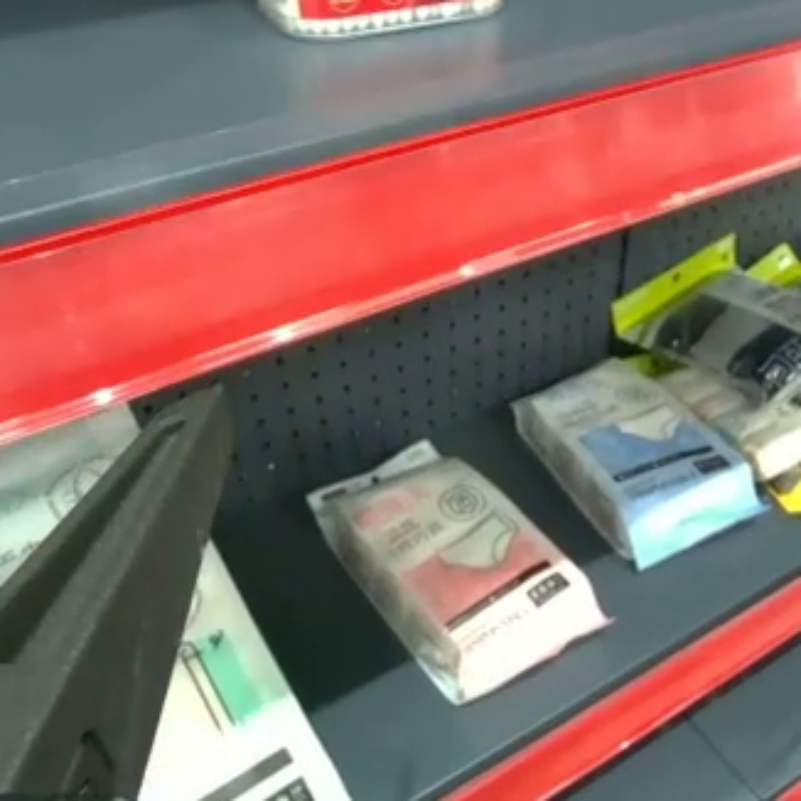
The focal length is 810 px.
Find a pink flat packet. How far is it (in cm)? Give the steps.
Pixel: (463, 578)
Opposite edges: (384, 616), (522, 514)
Apparent size = √((522 − 384)² + (616 − 514)²) = 172 px
Actual size ≈ 12.7 cm
Distance from the camera = focal length × actual size / apparent size = 810 × 12.7 / 172 = 59.8 cm
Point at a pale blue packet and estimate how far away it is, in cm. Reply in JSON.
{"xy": [644, 468], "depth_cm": 64.7}
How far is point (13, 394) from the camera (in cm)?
19.9
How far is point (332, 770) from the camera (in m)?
0.481
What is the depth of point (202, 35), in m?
0.279
